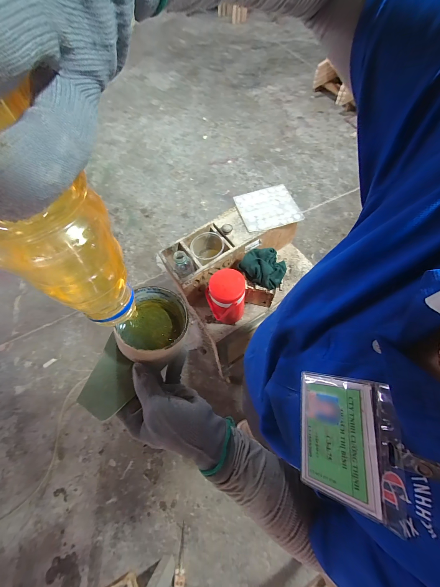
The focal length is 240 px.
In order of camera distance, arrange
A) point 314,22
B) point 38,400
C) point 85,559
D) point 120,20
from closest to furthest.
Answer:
point 120,20 < point 314,22 < point 85,559 < point 38,400

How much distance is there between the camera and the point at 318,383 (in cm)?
23.0

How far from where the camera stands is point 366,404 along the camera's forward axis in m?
0.195

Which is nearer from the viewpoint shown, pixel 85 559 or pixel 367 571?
pixel 367 571

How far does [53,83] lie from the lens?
0.269 feet

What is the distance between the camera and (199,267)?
2.482 ft

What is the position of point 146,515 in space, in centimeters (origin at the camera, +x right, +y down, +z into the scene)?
(-33.3, 100.8, 106.8)

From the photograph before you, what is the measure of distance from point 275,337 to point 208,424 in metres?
0.138

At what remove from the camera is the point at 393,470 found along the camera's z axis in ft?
0.576

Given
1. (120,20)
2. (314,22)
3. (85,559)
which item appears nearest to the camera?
(120,20)

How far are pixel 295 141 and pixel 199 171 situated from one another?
40.50 inches

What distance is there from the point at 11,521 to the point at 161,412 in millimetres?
1567

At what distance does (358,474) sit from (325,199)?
2.058 m

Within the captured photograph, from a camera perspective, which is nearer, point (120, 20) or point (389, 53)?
point (120, 20)

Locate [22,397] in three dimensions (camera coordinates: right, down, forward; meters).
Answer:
(-1.096, 0.576, 1.316)

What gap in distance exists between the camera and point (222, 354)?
93.9 cm

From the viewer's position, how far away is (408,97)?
0.188m

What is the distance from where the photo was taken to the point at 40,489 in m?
1.143

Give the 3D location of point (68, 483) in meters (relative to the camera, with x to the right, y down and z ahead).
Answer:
(-0.732, 0.922, 1.144)

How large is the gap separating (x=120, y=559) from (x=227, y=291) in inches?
50.97

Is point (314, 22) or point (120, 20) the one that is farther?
point (314, 22)

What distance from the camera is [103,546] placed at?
103.4 centimetres

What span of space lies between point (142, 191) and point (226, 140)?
986 mm
